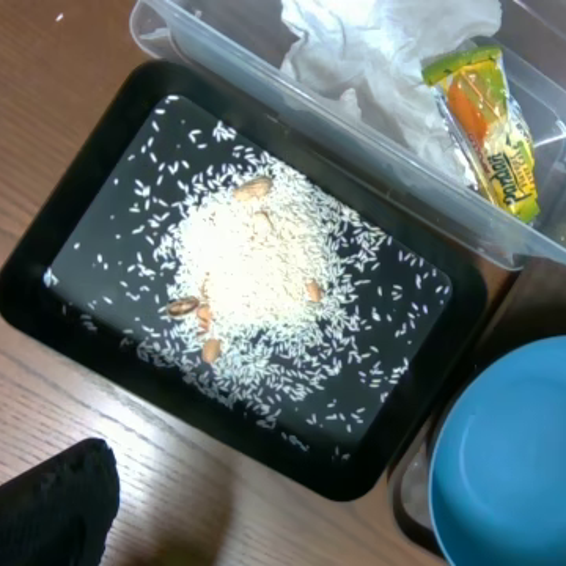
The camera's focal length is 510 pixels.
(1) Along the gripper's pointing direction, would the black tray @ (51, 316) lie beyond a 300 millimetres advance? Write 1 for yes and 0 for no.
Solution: 0
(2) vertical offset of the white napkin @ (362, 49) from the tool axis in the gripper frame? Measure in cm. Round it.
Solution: up: 6 centimetres
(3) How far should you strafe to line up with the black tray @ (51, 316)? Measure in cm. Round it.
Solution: left: 20 centimetres
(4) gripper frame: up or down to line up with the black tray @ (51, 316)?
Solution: down
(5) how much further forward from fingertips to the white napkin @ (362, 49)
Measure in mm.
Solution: 298 millimetres
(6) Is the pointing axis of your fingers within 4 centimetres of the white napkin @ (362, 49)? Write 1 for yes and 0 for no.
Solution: 0
